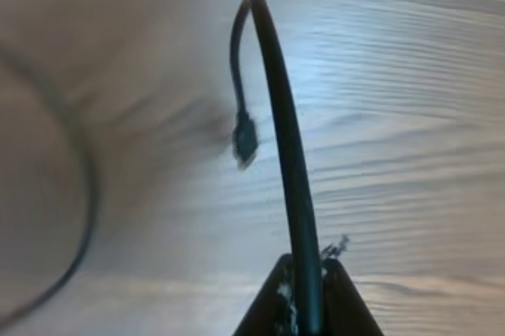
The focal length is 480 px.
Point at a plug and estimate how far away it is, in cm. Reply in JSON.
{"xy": [243, 136], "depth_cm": 32.6}
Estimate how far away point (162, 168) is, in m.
0.316
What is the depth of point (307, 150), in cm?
33.7
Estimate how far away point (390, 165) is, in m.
0.351
